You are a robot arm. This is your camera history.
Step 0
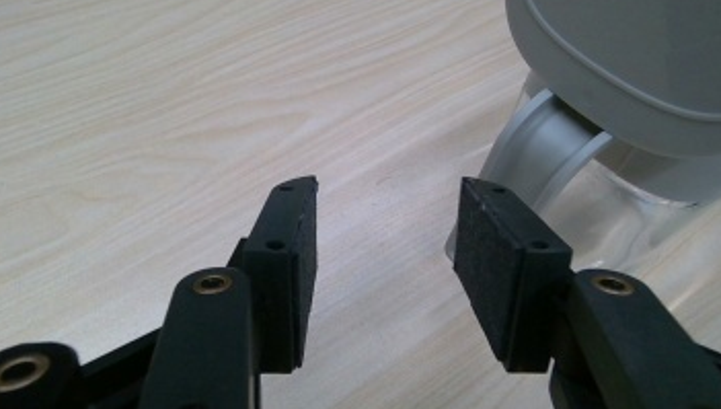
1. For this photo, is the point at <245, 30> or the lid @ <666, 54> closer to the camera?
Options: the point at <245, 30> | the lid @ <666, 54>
the lid @ <666, 54>
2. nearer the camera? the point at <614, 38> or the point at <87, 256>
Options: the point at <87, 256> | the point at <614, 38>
the point at <614, 38>
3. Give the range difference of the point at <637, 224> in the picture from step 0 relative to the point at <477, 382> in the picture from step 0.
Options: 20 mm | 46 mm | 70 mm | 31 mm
46 mm
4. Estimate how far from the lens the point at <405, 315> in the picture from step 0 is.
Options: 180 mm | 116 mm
180 mm
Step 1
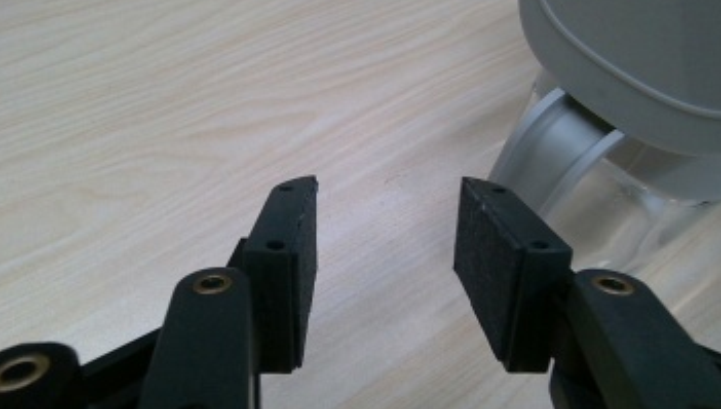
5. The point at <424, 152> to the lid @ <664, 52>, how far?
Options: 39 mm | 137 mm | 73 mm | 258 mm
137 mm
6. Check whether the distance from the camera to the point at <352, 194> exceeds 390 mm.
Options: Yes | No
No
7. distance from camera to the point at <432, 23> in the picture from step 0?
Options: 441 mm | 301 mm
301 mm
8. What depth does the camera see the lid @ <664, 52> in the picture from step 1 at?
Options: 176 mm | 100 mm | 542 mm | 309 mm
100 mm
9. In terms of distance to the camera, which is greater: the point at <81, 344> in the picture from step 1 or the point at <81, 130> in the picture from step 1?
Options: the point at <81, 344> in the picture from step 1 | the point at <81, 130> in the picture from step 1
the point at <81, 130> in the picture from step 1
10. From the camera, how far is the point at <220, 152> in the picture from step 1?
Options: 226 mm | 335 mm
226 mm
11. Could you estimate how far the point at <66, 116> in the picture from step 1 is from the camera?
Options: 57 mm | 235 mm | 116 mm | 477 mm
235 mm
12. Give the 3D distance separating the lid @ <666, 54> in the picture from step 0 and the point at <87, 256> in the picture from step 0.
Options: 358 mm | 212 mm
212 mm
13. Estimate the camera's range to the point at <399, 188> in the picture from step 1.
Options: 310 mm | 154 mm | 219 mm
219 mm
